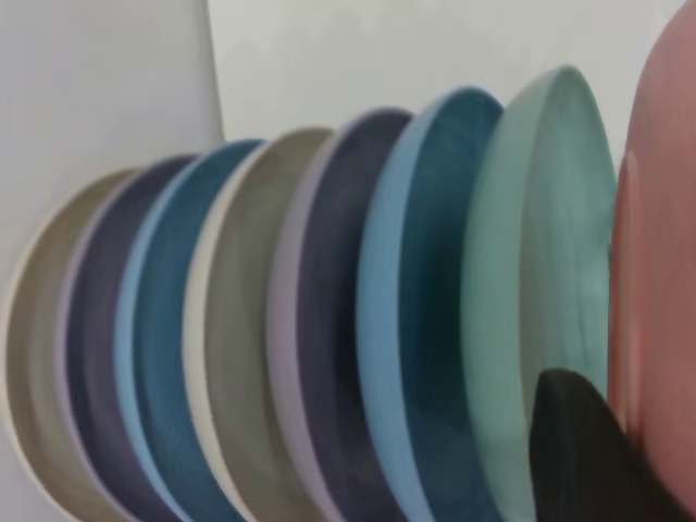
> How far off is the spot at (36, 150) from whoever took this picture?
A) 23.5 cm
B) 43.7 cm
B)
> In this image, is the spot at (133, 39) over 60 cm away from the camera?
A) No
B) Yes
A)
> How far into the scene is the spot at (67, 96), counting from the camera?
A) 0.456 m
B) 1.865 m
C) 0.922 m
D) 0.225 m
A)
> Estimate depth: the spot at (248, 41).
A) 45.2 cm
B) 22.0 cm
A)
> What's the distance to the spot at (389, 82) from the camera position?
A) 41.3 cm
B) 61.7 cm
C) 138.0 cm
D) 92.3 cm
A)
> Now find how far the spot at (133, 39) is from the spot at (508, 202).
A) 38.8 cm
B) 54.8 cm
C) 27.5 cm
A)
